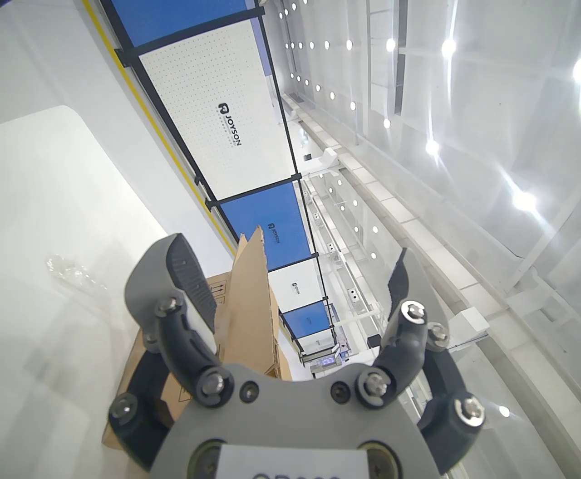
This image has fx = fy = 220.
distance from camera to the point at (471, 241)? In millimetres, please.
7545
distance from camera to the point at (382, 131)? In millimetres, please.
10164
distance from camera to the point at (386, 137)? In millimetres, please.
10080
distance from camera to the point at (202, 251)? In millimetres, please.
2138
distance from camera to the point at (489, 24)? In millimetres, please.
4730
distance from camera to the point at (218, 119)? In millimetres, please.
2039
